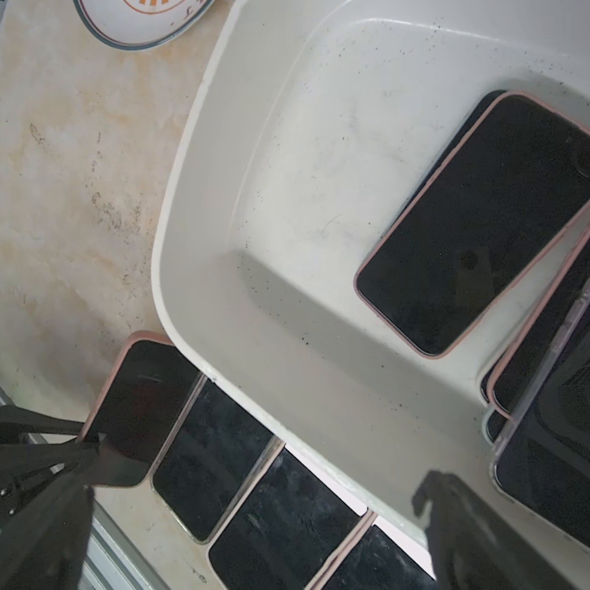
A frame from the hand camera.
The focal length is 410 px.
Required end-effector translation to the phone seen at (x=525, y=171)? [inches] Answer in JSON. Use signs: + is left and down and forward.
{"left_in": -6, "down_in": -1, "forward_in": 7}

